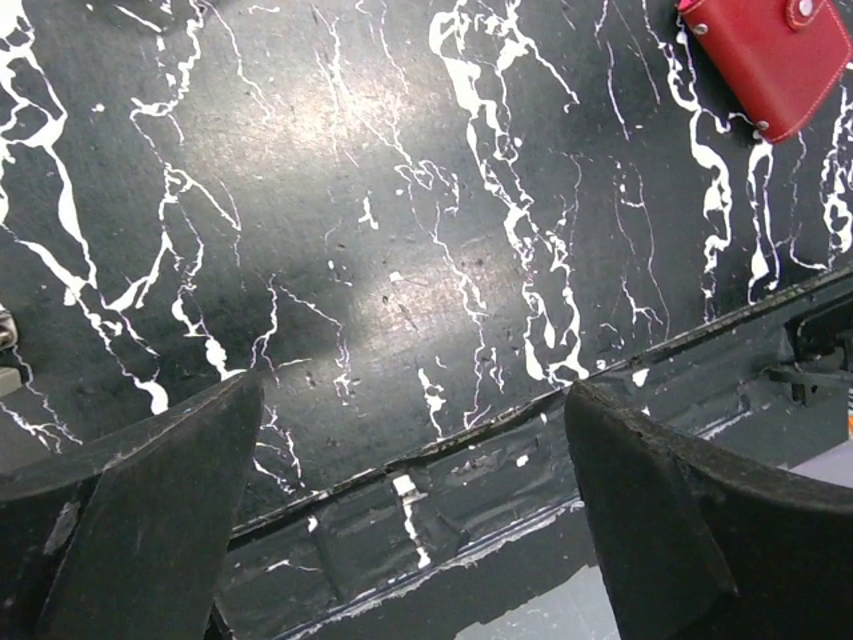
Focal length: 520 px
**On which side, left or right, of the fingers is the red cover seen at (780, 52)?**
Hmm, right.

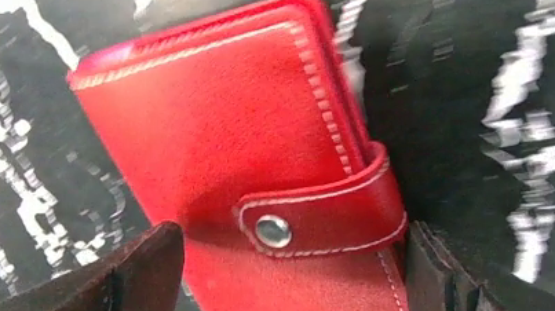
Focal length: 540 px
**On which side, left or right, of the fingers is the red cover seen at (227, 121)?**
Hmm, left.

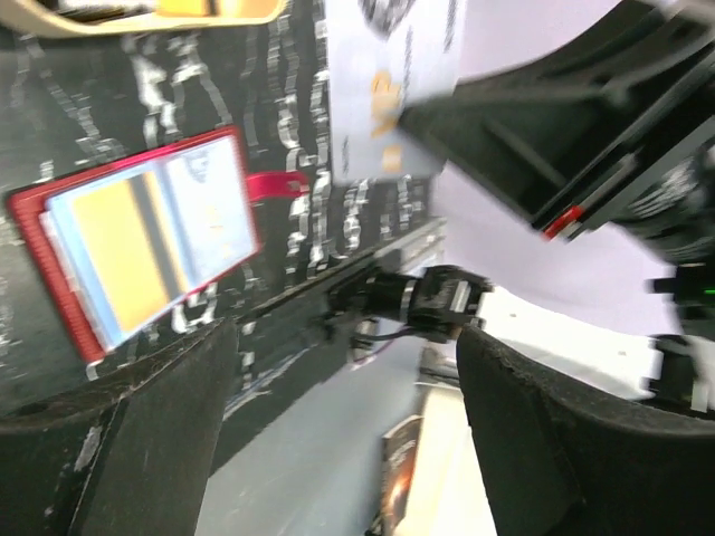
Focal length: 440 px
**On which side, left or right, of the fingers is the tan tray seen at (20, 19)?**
Hmm, left.

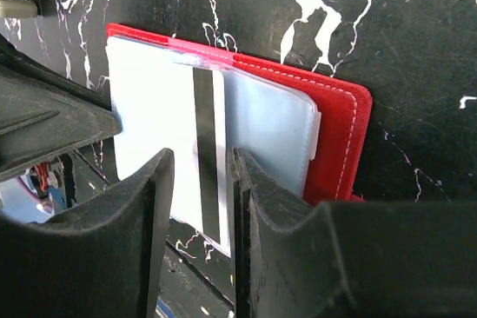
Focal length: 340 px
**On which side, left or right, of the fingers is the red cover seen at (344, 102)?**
Hmm, right.

